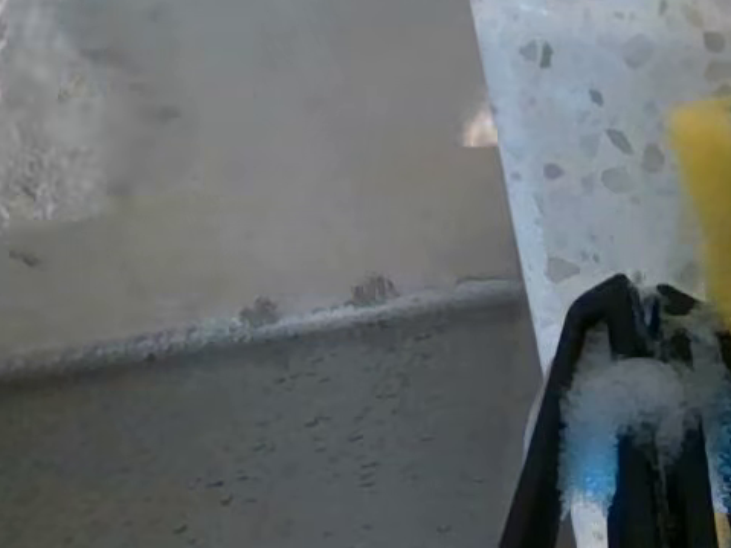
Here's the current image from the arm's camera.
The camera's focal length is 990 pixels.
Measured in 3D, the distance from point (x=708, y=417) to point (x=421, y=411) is 0.197 m.
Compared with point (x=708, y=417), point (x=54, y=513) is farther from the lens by 0.199 m.
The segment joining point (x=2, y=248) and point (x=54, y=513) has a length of 0.157 m.
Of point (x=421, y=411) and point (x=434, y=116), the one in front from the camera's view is point (x=421, y=411).
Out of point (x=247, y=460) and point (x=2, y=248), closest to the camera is point (x=247, y=460).
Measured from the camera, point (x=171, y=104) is 0.393 m away.
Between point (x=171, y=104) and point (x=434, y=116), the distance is 0.100 m.
